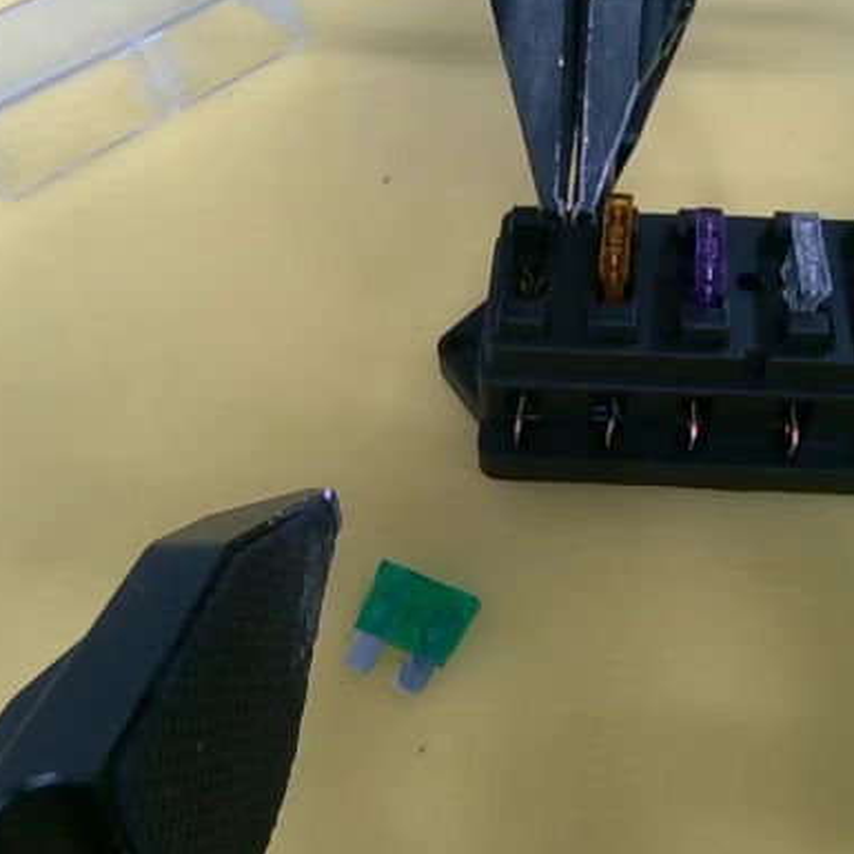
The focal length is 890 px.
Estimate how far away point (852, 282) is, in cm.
16.2
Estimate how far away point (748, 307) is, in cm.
15.9
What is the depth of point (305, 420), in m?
0.180
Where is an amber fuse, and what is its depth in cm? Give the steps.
Pixel: (617, 245)
Opposite edges: (611, 303), (621, 194)
Size in the image = sqrt((621 - 611)^2 + (303 - 194)^2) = 109 px
True size ≈ 1.9 cm
Depth = focal length * true size / size in the image = 890 * 1.9 / 109 = 15.5 cm
